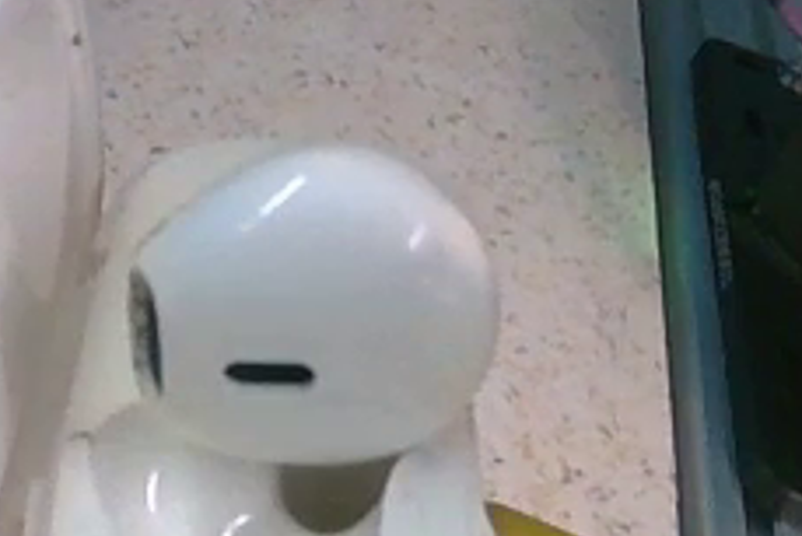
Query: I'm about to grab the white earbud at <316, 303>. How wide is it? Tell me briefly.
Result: Approximately 1.6 cm.
